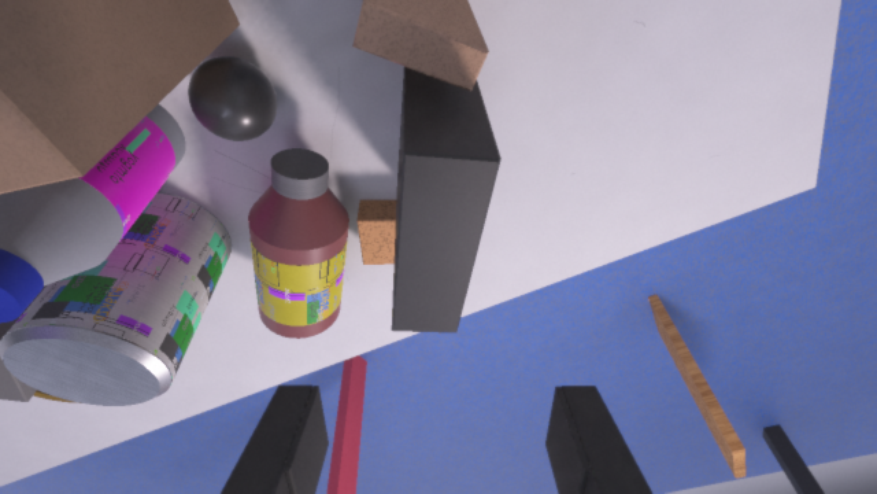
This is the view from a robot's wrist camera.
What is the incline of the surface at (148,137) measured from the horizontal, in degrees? 90°
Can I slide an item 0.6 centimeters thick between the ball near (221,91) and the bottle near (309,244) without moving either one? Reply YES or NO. YES
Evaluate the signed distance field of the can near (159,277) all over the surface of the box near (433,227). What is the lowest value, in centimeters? 12.4 centimeters
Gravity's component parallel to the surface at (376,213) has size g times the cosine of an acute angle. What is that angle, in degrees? 1°
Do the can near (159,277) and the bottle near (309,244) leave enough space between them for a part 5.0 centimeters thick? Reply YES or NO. NO
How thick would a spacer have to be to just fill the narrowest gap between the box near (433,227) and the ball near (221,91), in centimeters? 6.3 centimeters
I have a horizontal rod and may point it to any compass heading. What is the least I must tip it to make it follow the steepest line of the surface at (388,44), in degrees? 0°
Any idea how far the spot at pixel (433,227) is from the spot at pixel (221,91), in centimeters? 12.4 centimeters
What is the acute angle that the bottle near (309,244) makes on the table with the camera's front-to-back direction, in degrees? 16°
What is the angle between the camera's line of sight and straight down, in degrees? 44°
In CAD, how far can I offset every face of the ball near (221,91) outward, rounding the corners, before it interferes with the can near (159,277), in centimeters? 7.2 centimeters
